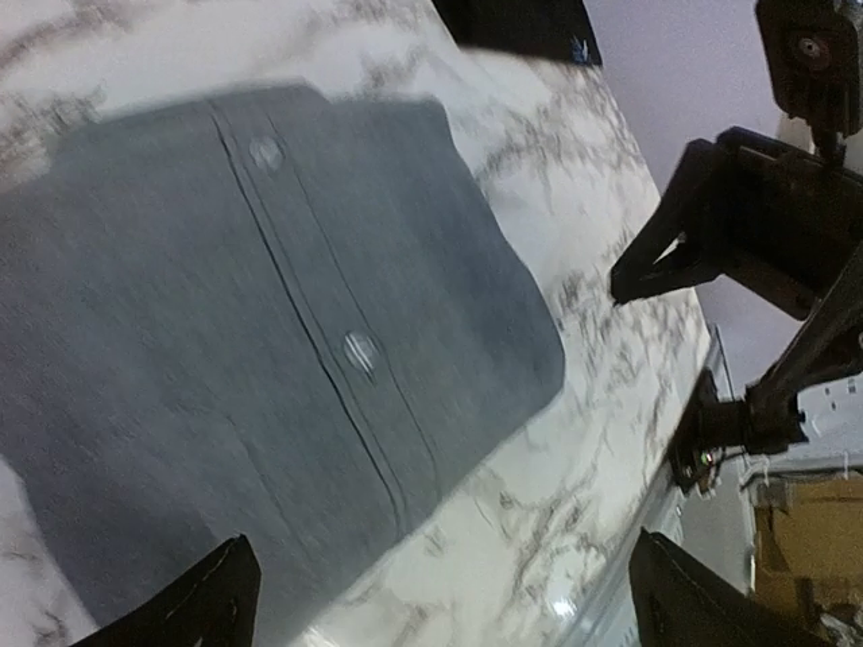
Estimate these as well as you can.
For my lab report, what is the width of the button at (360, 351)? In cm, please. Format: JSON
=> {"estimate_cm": 2}
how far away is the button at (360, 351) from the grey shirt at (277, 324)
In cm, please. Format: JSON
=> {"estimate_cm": 4}
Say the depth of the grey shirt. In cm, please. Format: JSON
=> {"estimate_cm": 17}
